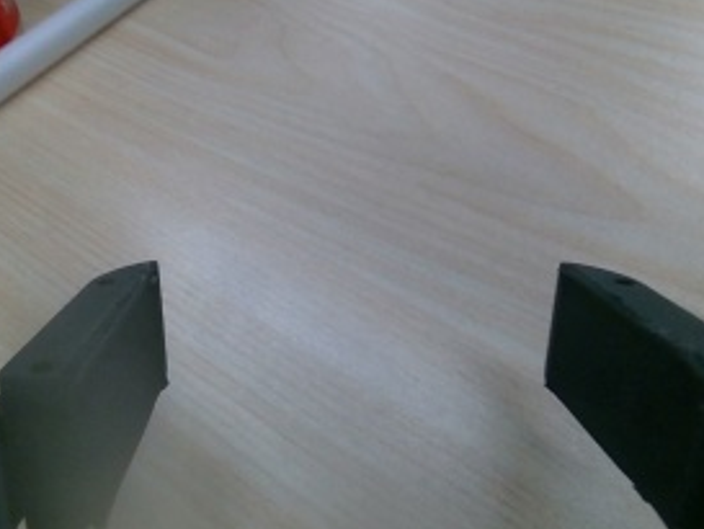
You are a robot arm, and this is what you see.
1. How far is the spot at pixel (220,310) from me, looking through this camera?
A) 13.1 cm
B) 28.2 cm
A
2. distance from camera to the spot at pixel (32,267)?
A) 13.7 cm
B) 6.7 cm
A
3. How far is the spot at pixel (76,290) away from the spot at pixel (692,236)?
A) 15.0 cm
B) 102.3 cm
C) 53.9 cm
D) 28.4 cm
A
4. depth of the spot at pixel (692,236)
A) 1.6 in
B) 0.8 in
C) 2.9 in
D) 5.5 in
D
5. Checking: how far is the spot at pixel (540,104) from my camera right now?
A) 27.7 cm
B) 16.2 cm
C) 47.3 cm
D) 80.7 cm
B
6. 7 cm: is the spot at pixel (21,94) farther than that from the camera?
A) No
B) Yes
B
